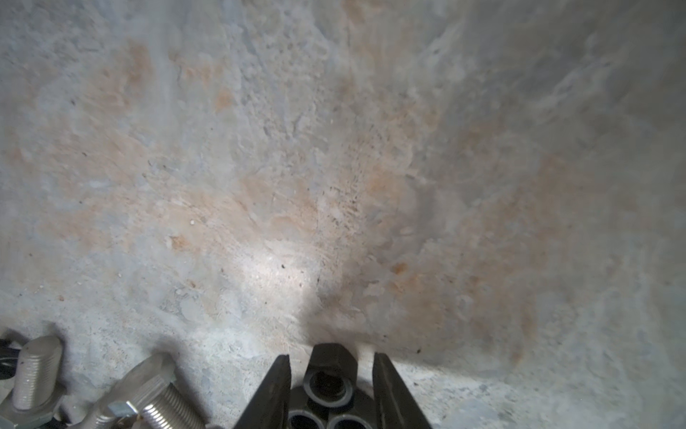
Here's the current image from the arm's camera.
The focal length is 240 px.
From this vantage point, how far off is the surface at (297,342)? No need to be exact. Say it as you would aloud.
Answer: Eleven centimetres.
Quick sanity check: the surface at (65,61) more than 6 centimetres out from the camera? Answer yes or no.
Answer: Yes.
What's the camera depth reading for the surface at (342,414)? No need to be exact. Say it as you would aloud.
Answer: Ten centimetres.
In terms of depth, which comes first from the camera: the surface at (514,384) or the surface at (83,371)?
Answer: The surface at (514,384).
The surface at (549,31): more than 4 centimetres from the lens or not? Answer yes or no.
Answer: Yes.
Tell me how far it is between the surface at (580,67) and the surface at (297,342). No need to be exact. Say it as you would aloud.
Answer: Thirteen centimetres.
